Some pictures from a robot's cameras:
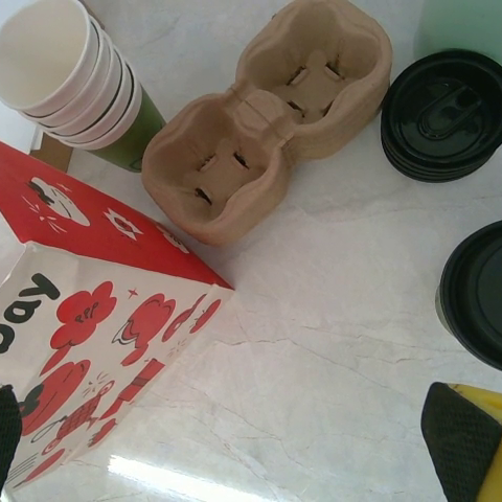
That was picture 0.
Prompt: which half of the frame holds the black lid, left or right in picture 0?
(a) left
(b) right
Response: b

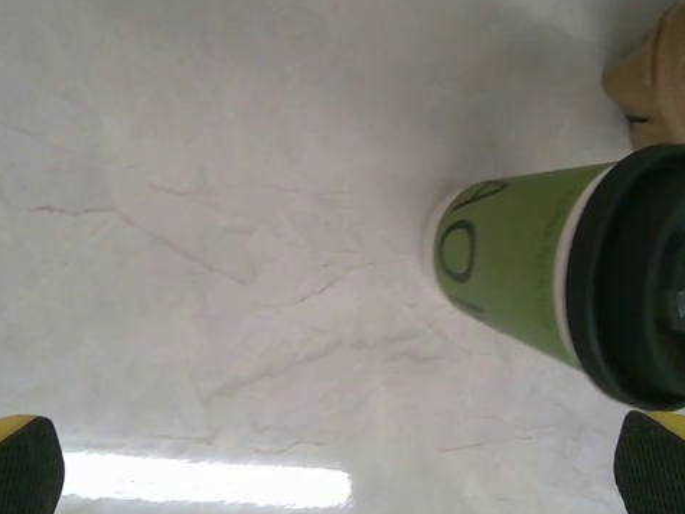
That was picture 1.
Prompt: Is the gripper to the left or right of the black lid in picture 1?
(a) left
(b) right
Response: a

